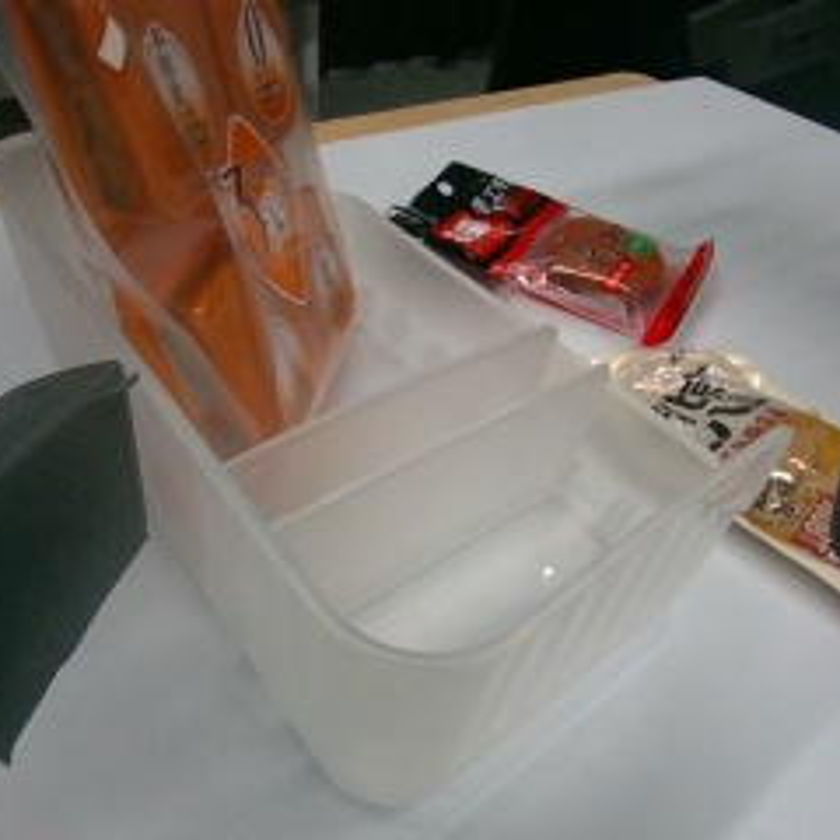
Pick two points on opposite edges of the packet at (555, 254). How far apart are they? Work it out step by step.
Actual span ≈ 15.1 cm
Edges: (406, 207), (689, 297)
Span in the image = √((689 − 406)² + (297 − 207)²) = 297 px
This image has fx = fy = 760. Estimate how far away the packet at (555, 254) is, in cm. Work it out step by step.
Distance = focal length × actual span / span in the image = 760 × 15.1 / 297 = 38.6 cm
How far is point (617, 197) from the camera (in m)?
0.483
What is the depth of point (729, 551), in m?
0.272
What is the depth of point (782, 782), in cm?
21.1
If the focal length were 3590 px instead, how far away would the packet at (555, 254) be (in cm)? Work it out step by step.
Distance = focal length × actual span / span in the image = 3590 × 15.1 / 297 = 182.5 cm
